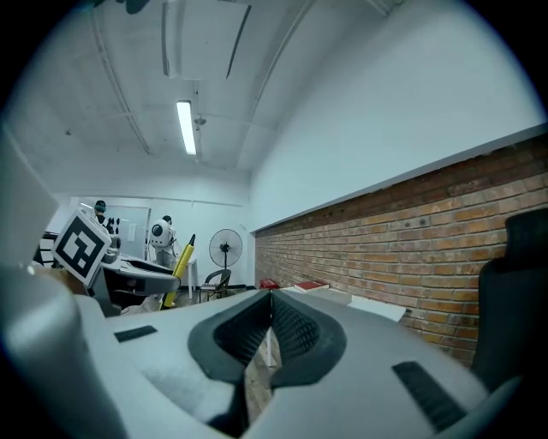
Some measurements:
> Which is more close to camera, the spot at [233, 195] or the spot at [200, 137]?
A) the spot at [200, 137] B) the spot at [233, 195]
A)
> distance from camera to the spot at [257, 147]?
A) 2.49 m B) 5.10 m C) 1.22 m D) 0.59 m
A)
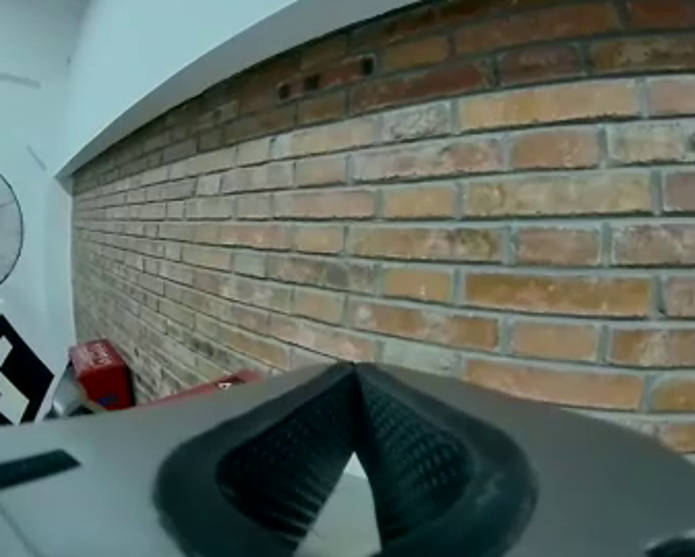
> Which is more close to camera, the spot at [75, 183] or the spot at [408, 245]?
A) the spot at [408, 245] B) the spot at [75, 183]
A)
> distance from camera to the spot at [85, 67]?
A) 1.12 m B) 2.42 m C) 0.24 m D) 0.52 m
A)
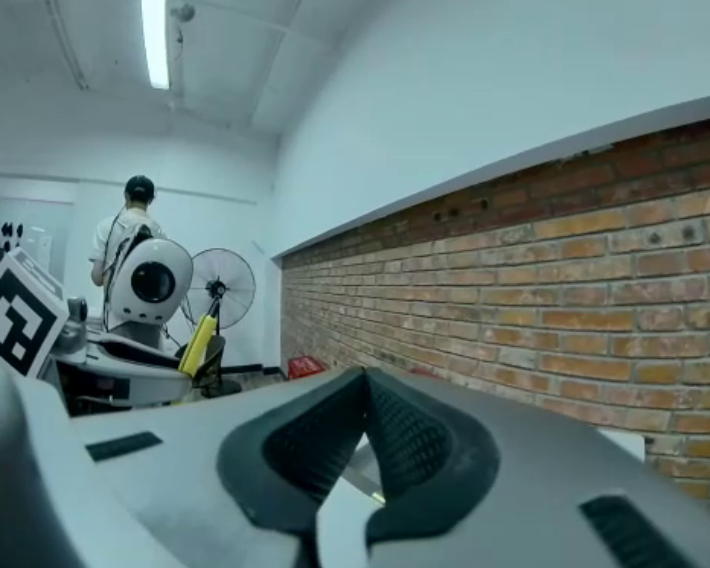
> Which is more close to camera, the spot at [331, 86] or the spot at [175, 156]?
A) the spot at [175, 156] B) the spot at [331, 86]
B)
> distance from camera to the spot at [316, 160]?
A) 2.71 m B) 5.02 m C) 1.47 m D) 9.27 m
C)
